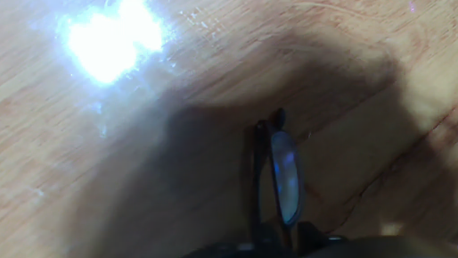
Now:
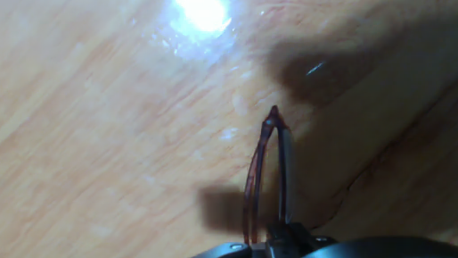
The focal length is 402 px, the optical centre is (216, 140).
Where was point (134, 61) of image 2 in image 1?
[168, 36]
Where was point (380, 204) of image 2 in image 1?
[386, 213]
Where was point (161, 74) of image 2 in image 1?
[195, 55]
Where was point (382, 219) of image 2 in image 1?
[387, 228]
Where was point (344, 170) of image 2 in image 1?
[358, 176]
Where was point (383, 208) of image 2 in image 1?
[389, 217]
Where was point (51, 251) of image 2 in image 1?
[26, 246]
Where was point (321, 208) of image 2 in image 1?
[332, 213]
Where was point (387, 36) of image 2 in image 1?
[410, 50]
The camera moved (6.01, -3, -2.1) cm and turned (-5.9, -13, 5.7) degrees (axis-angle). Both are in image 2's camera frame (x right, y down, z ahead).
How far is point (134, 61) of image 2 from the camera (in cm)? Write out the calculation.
Same point in image 1: (168, 36)
Lens distortion: small
With the camera's turn undone = (168, 36) rotated by (5.9, 13, -5.7) degrees = (247, -8)
Disparity in x = 247 − 134 = 113 px
Pixels from centre = 247 − 216 = 31 px
Depth = (focal length × move right − pixels from centre × move ahead) / disparity = (402 × 6.01 − 31 × (-2.1)) / 113 = (2416.02 − (-65.1)) / 113 = 2481.12 / 113 = 22.0 cm
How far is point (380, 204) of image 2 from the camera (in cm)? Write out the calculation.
Same point in image 1: (386, 213)
Lens distortion: small
With the camera's turn undone = (386, 213) rotated by (5.9, 13, -5.7) degrees = (510, 154)
Disparity in x = 510 − 380 = 130 px
Pixels from centre = 510 − 216 = 294 px
Depth = (focal length × move right − pixels from centre × move ahead) / disparity = (402 × 6.01 − 294 × (-2.1)) / 130 = (2416.02 − (-617.4)) / 130 = 3033.42 / 130 = 23.3 cm
